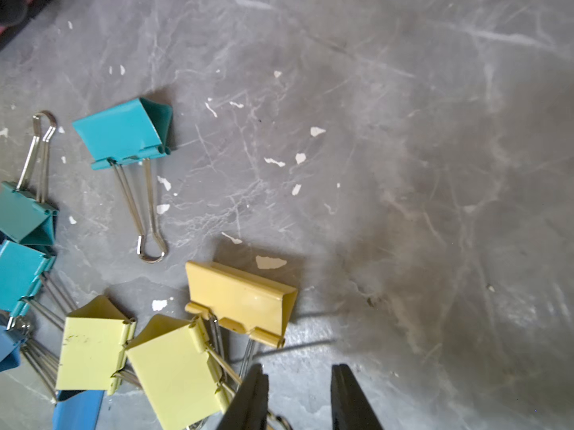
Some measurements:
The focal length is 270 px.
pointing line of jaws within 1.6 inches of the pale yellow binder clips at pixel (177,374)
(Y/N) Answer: N
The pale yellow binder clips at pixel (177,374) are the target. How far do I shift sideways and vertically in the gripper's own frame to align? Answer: left 2.2 inches, down 1.1 inches
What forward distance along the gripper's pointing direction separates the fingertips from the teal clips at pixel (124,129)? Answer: ~3.2 inches
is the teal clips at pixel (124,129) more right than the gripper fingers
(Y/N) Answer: N
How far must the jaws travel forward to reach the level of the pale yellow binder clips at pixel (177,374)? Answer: ~0.8 inches
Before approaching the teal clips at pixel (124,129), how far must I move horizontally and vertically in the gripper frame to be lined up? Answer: left 3.5 inches, up 2.7 inches
